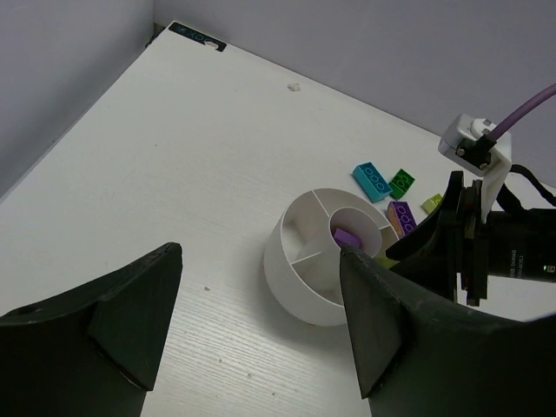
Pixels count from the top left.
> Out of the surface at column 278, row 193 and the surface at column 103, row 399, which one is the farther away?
The surface at column 278, row 193
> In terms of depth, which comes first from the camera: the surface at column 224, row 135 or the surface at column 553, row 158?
The surface at column 224, row 135
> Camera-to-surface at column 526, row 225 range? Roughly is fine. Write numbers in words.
Two hundred sixty-four millimetres
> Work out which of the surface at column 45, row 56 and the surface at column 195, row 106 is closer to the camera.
The surface at column 45, row 56
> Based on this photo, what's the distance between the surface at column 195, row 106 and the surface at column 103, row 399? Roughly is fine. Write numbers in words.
Five hundred twenty-five millimetres
